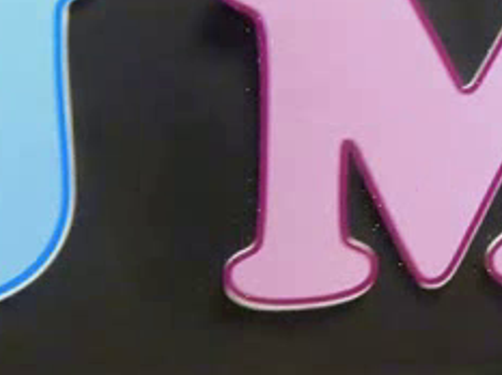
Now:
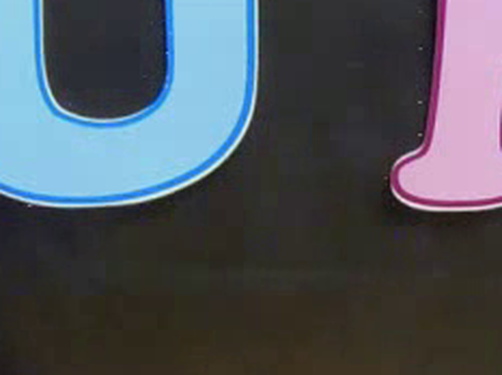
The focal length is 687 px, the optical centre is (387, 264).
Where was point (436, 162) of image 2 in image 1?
[271, 258]
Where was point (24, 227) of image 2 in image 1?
out of view
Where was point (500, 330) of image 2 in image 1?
out of view
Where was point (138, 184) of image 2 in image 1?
out of view
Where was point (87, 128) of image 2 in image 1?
out of view
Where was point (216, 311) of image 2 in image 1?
out of view
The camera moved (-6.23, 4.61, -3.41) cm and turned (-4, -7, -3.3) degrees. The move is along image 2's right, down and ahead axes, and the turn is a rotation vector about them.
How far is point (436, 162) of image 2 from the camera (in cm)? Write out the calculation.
Match in image 1: (271, 258)
Lens distortion: too large to triangulate
Depth by eye ≈ 54.8 cm
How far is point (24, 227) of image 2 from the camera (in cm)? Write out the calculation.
Match in image 1: out of view, so can't triangulate
Depth by eye ≈ 54.0 cm
